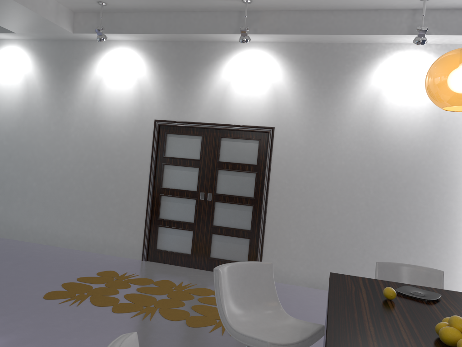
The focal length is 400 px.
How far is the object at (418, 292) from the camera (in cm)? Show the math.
Endpoints: (398, 287), (438, 298)
Real span: about 25.5 cm
Span in pixels = sqrt((438 - 398)^2 + (298 - 287)^2) = 41 px
Distance from the camera = focal length * real span / span in pixels = 400 * 25.5 / 41 = 248.8 cm
